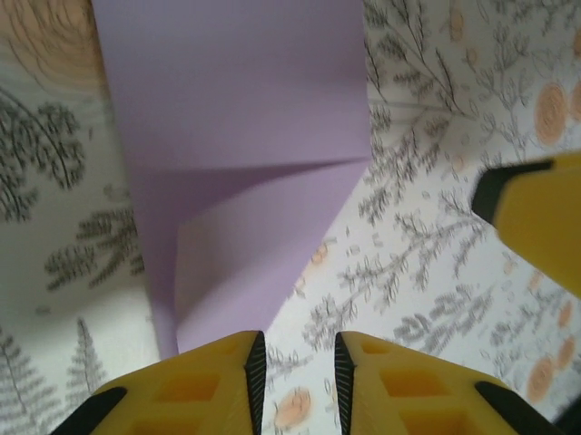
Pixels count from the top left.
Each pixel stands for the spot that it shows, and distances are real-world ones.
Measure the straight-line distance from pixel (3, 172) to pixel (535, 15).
It's about 10.4 inches.
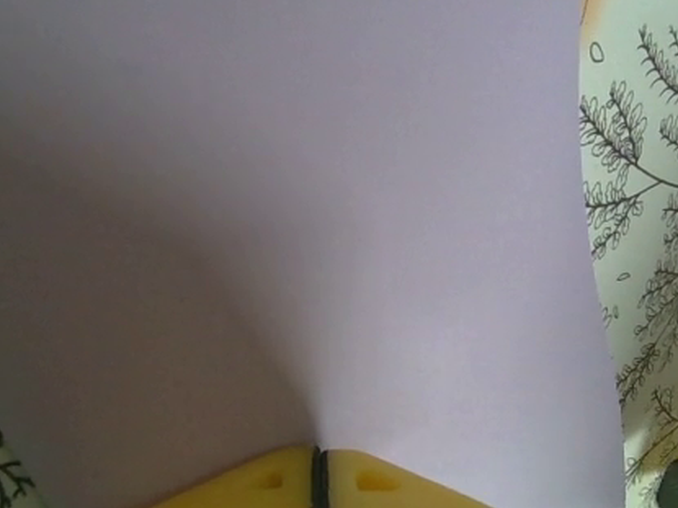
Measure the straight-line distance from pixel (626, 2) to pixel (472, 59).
It's about 1.5 inches.
